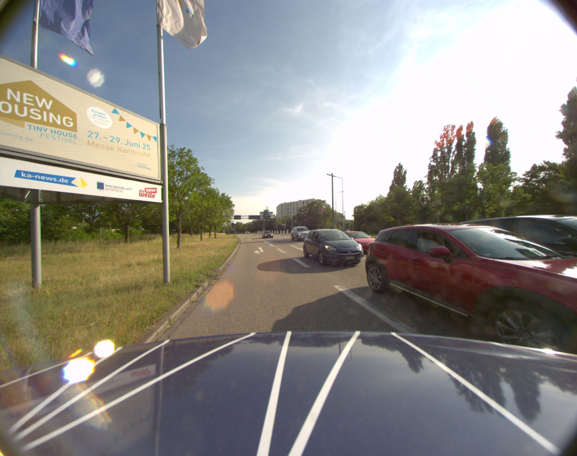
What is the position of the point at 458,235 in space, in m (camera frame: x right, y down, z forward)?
(2.67, 0.08, 3.20)

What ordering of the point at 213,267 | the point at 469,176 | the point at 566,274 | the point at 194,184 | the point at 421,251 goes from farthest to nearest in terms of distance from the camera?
the point at 469,176
the point at 194,184
the point at 213,267
the point at 421,251
the point at 566,274

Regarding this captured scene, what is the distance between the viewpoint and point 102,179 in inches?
170

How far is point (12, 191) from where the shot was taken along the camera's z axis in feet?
10.8

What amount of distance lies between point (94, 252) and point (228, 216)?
3208cm

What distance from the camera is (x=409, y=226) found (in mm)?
41038

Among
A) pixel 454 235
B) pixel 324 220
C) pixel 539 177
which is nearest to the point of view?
pixel 454 235

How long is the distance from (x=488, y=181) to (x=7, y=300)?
1728 inches

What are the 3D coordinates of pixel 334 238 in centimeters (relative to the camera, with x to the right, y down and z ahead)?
(215, 38, 979)

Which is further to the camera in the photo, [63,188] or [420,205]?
[420,205]

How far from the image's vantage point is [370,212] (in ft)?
198

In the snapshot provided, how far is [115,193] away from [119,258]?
10361 mm

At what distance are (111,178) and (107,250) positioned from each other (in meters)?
17.3

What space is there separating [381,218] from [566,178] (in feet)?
99.6

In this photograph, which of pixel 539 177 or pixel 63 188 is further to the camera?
pixel 539 177

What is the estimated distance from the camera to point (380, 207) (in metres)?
50.3

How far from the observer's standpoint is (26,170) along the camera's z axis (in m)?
3.70

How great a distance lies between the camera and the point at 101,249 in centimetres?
1540

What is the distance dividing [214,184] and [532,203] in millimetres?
55301

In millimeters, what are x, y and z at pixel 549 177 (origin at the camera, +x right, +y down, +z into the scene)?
(46992, -9576, 36699)

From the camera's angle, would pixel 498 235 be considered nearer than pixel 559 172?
Yes

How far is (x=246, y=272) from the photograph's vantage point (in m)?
8.16

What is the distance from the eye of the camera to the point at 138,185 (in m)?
4.94
